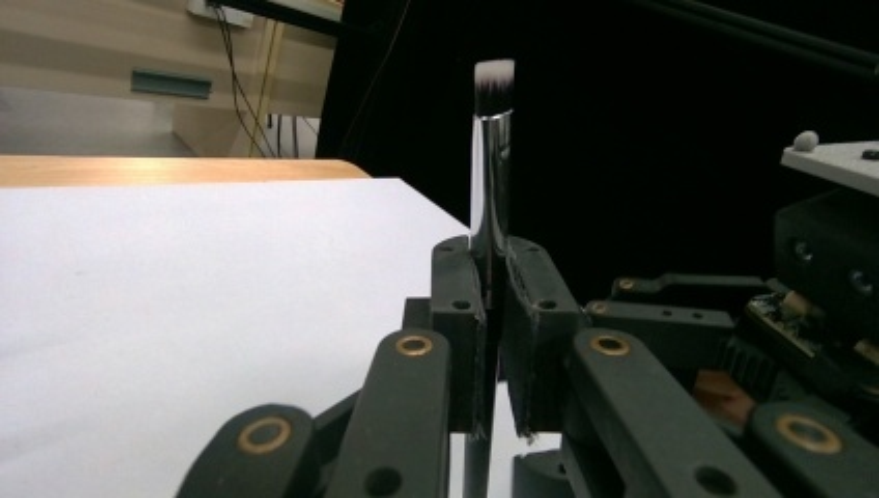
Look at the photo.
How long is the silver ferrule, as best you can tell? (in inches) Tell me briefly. Around 1.5 inches long.
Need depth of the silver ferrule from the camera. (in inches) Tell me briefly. Estimated at 3.5 inches.
